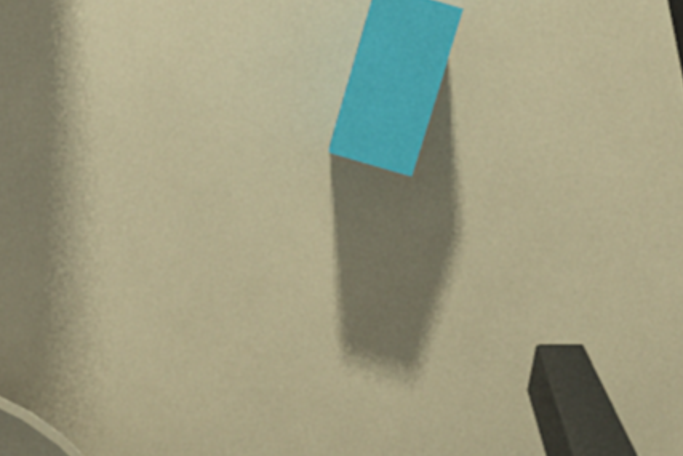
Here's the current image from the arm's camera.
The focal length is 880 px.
Question: Hey, is the hand aimed at the point at x=151, y=13 to within about 20 millimetres? Write 1 for yes and 0 for no.
Answer: 0

Question: Checking alignment with the point at x=584, y=165: does the arm go left or right? Tell me briefly.
Answer: Hmm, right.

Question: Is the block to your left, gripper-wise? Write 1 for yes and 0 for no.
Answer: 0

Question: Must the end effector translate rightward to align with the point at x=637, y=13? Write 1 for yes and 0 for no.
Answer: 1

